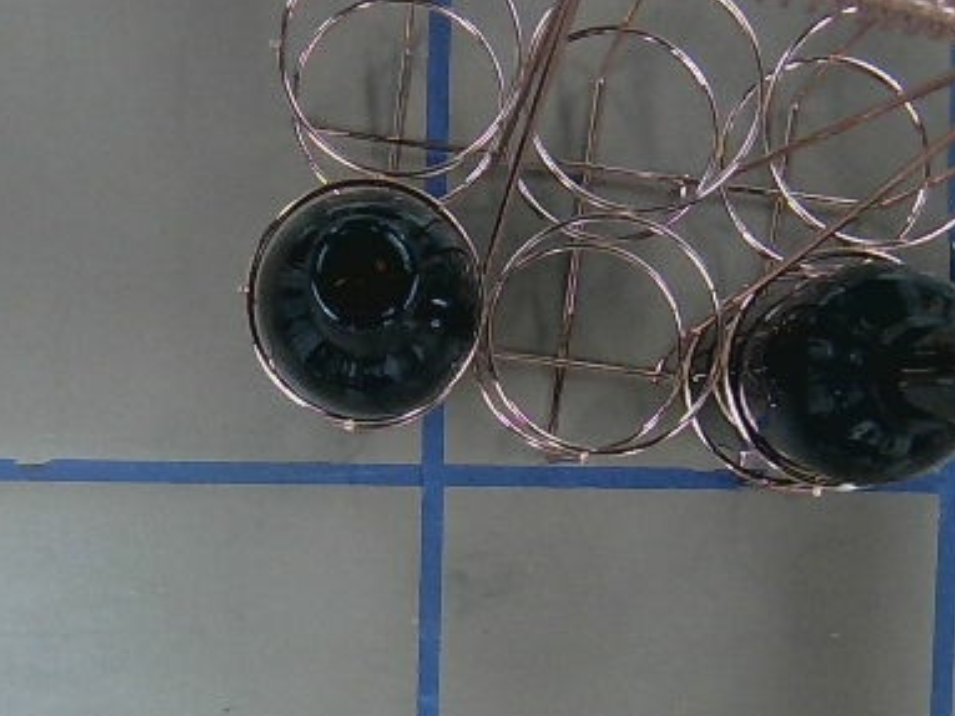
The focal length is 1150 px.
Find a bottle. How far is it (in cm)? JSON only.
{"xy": [365, 298], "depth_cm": 26.8}
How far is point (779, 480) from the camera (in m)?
0.464
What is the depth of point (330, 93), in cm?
51.6
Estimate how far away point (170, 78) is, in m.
0.515
